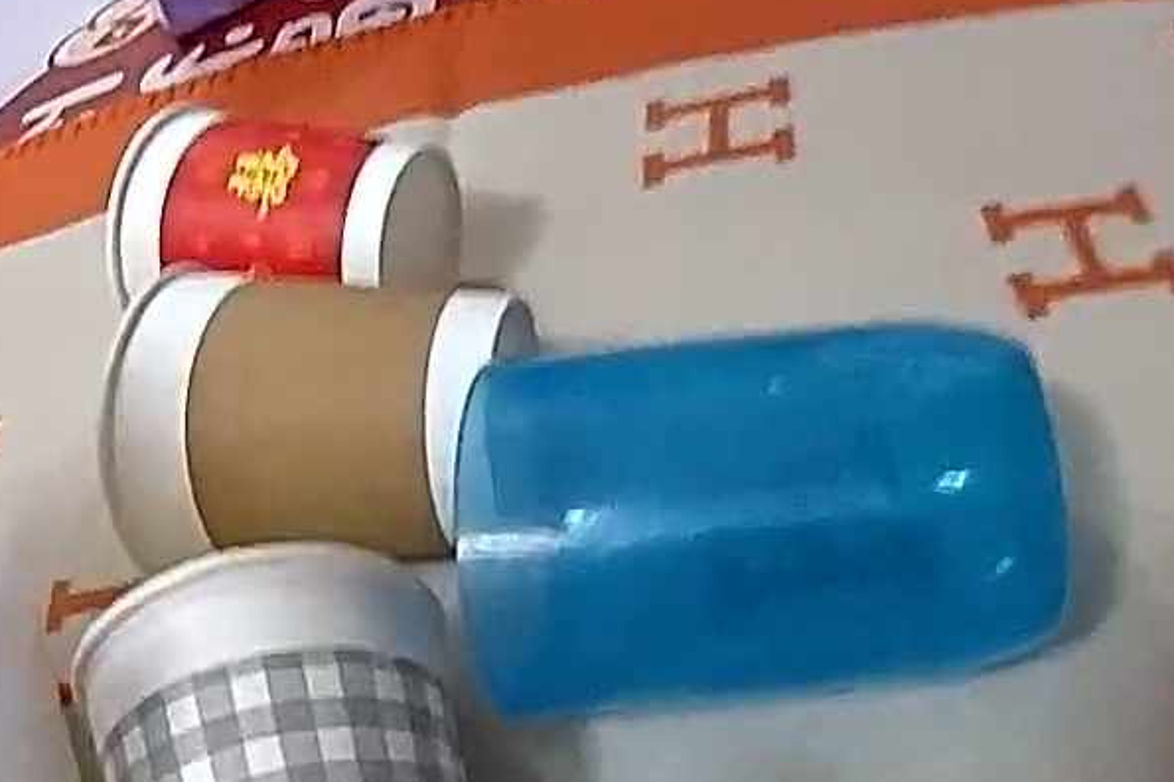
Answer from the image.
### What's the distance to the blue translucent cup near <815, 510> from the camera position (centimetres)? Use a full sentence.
The range from the camera to the blue translucent cup near <815, 510> is 19.8 centimetres.

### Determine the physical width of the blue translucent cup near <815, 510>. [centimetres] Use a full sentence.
Side to side, the width of the blue translucent cup near <815, 510> is about 6.2 centimetres.

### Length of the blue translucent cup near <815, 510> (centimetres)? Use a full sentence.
In the real world, the longest dimension of the blue translucent cup near <815, 510> is about 10.1 centimetres.

